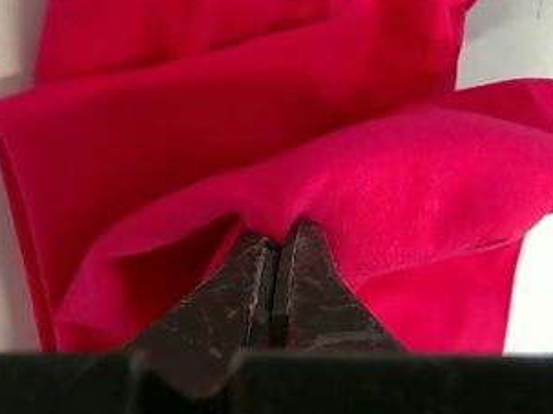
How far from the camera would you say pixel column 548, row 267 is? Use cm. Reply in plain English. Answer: 61.6 cm, roughly.
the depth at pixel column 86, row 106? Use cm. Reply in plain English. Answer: Approximately 17.9 cm.
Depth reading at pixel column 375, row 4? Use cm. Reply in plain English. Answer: Around 24.9 cm.
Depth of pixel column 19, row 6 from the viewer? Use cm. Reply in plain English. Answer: Somewhere near 16.6 cm.
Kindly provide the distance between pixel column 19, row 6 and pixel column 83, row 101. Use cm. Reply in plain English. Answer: Approximately 2.7 cm.
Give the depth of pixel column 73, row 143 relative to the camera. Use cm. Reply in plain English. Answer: Looks like 18.0 cm.
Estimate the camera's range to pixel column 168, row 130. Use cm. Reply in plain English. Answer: I'd estimate 19.6 cm.
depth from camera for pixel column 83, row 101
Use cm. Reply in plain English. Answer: Estimated at 17.8 cm.
